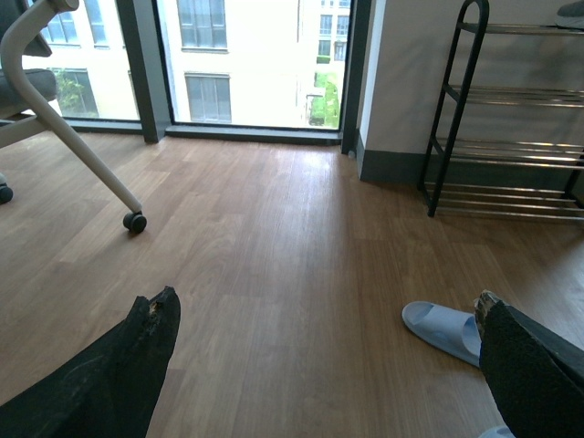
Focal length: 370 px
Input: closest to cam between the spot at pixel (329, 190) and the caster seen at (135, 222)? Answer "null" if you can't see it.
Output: the caster seen at (135, 222)
